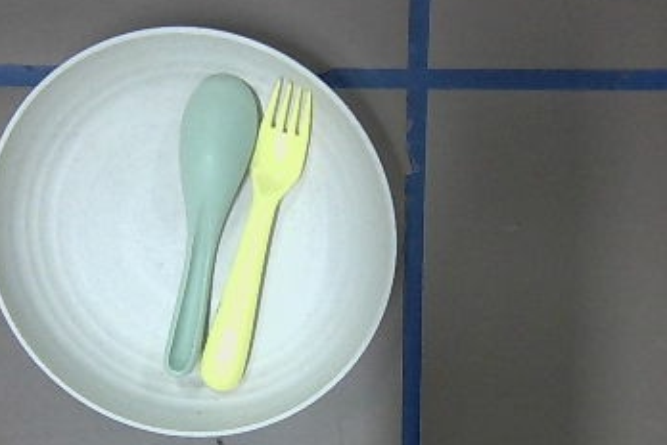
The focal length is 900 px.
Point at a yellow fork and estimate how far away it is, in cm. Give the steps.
Location: (250, 238)
Edges: (221, 392), (297, 85)
Size in pixels = sqrt((297 - 221)**2 + (392 - 85)**2) = 316 px
Actual size ~ 15.7 cm
Distance = focal length * actual size / size in pixels = 900 * 15.7 / 316 = 44.7 cm
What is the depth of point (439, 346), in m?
0.464
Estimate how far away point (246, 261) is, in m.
0.439
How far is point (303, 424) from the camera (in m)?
0.475
